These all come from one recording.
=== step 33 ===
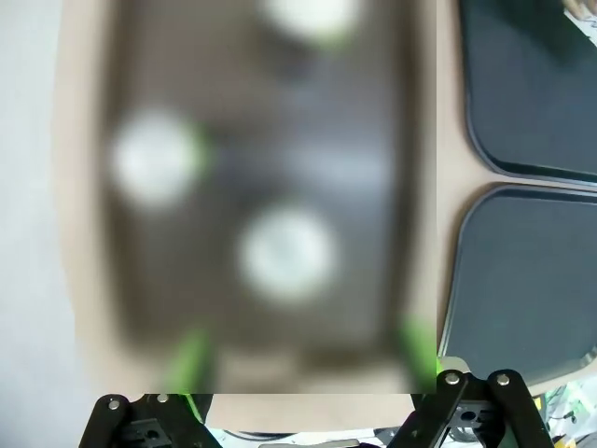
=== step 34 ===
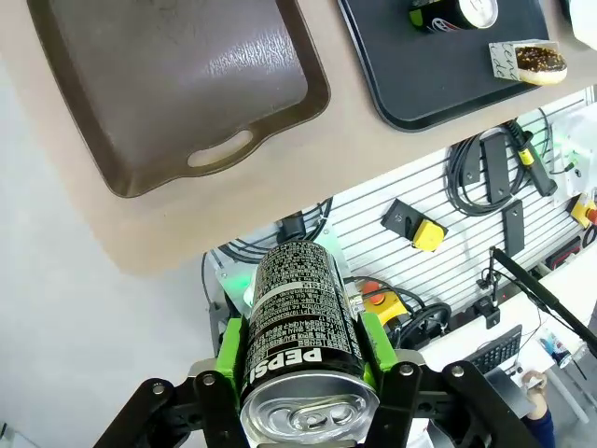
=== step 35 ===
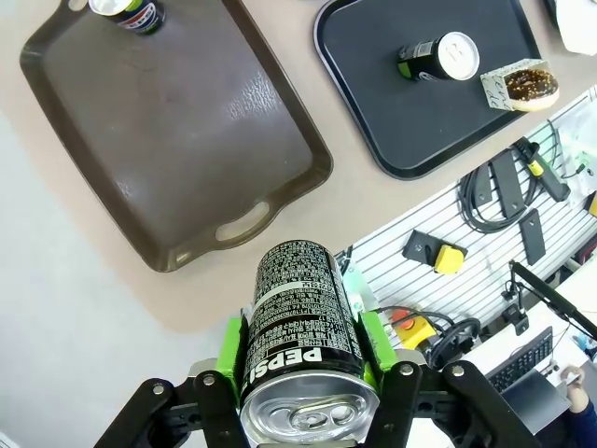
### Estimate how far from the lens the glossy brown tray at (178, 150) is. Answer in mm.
397

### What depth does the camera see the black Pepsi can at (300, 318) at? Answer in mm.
120

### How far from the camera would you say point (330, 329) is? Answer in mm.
116

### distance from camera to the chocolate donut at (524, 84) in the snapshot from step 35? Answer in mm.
356

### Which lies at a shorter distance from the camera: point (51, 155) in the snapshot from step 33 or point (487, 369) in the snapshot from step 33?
point (51, 155) in the snapshot from step 33

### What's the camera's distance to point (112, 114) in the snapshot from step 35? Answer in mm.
360

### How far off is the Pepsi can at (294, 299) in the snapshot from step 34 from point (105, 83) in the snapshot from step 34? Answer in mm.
360

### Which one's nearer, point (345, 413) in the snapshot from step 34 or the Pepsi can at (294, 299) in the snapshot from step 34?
point (345, 413) in the snapshot from step 34

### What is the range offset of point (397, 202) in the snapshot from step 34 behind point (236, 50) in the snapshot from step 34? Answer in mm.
299

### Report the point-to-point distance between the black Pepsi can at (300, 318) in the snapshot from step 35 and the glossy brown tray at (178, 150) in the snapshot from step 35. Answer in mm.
349

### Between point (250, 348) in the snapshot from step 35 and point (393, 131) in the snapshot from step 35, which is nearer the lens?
point (250, 348) in the snapshot from step 35

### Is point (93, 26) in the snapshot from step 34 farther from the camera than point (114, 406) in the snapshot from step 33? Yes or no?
Yes.

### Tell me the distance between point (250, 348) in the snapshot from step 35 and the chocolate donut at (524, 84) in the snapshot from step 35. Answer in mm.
472

